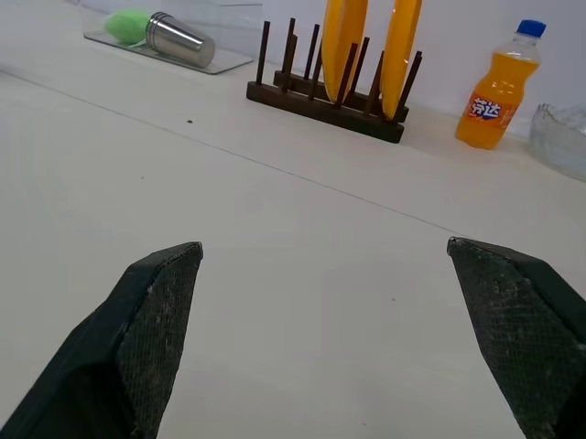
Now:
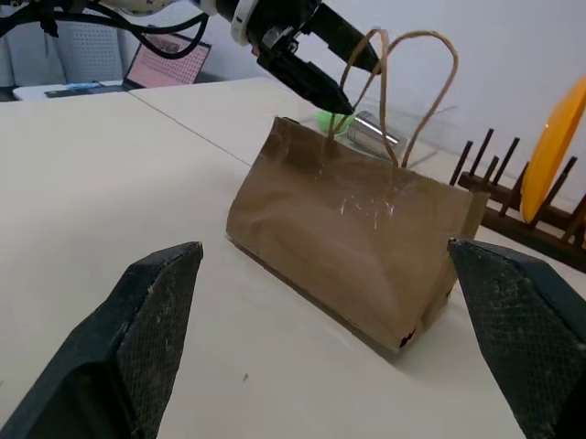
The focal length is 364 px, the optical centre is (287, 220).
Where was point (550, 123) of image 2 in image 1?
out of view
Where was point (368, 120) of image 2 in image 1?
[165, 21]
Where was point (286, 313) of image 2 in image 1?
[29, 208]
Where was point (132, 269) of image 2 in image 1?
on the gripper
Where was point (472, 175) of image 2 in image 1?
[285, 73]
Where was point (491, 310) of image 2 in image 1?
on the gripper
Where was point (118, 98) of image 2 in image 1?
out of view
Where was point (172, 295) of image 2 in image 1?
on the gripper
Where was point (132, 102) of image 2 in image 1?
out of view
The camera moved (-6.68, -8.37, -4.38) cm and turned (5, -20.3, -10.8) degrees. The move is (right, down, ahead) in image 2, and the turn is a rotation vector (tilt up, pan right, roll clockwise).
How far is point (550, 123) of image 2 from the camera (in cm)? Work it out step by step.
In image 1: out of view, so can't triangulate
Depth ≈ 39.1 cm
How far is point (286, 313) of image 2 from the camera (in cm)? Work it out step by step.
In image 1: (29, 208)
Lens distortion: small
Corrected for the turn = (29, 208) rotated by (-5, 20.3, 10.8) degrees = (192, 210)
Disparity in y = 210 - 313 = -103 px
Pixels from centre = 210 - 220 = -10 px
Depth = (focal length × move down - pixels from centre × move ahead) / disparity = (364 × (-8.37) - (-10) × (-4.38)) / (-103) = (-3046.68 - 43.8) / (-103) = -3090.48 / (-103) = 30.0 cm
